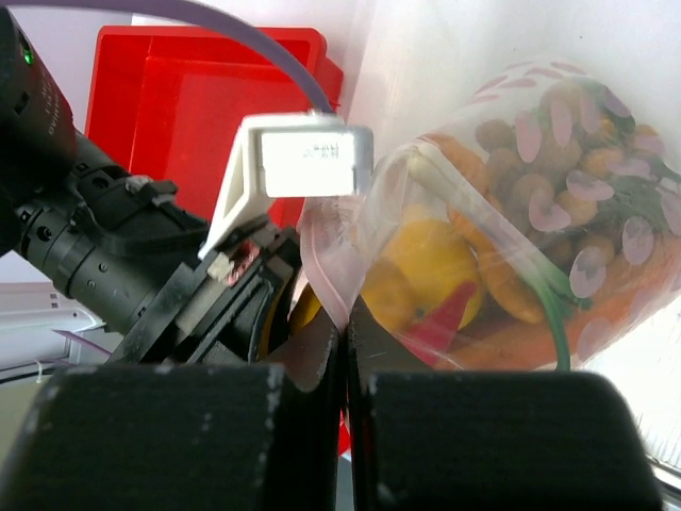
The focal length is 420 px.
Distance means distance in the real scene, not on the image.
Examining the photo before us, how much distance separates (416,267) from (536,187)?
0.161m

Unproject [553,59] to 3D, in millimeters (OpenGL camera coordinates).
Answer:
(220, 171, -390)

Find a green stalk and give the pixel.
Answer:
[555,314]

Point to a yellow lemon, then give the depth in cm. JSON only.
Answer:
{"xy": [426, 266], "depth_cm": 20.9}

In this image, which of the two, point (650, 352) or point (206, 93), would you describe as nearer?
point (650, 352)

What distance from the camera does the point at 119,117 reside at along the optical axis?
1.971 feet

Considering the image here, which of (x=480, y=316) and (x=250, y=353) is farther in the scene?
(x=480, y=316)

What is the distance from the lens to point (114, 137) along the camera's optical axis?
0.601 meters

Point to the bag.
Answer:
(532, 213)

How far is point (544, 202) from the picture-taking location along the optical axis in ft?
0.996

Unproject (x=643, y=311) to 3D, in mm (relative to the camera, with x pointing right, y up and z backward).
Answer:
(271, -64, -335)

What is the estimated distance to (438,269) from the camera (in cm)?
21.3

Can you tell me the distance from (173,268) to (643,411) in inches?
16.15

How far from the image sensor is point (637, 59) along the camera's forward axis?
0.356m

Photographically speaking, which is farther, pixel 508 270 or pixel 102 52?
pixel 102 52

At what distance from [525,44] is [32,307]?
1.967ft

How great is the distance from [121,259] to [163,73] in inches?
20.56

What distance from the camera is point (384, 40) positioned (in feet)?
1.607

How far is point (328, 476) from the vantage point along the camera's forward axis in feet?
0.230

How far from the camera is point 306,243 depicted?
14.0cm

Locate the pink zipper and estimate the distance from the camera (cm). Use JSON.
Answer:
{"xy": [328, 256], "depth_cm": 13.7}
